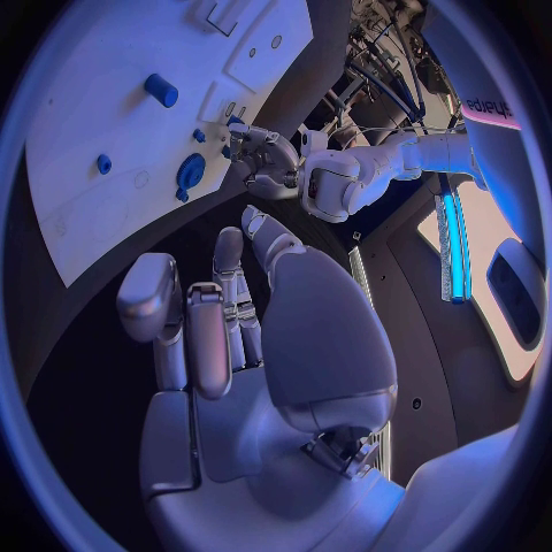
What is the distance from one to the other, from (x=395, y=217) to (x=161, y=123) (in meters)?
3.09

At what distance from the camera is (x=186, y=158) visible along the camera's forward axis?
0.680 ft

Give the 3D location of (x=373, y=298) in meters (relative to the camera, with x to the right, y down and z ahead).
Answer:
(1.324, 0.236, 1.756)

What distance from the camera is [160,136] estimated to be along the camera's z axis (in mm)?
134

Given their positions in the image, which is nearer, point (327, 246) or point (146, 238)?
point (146, 238)

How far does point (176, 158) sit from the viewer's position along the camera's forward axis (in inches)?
7.36

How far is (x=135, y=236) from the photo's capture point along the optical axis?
0.691 ft

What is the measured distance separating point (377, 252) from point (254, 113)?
8.305ft

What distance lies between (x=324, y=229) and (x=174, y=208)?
2.54 meters

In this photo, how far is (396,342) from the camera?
120.1 cm

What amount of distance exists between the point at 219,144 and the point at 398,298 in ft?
6.55

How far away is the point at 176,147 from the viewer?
17.2 cm

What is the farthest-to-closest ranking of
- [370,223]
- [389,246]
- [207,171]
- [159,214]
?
[370,223]
[389,246]
[207,171]
[159,214]

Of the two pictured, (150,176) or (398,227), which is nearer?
(150,176)

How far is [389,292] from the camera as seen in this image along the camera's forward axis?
5.181 feet

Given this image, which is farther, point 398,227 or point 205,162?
point 398,227

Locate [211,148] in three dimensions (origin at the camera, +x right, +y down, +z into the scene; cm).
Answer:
(-11.5, -19.4, 24.5)

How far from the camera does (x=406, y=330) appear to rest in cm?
116.3

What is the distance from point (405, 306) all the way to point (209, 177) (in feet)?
6.31

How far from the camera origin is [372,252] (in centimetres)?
222.8

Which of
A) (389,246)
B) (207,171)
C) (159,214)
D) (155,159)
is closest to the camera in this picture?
(155,159)

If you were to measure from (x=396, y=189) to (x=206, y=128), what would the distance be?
10.279 feet

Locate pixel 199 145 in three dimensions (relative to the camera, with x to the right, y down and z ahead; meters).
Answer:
(-0.122, -0.178, 0.212)
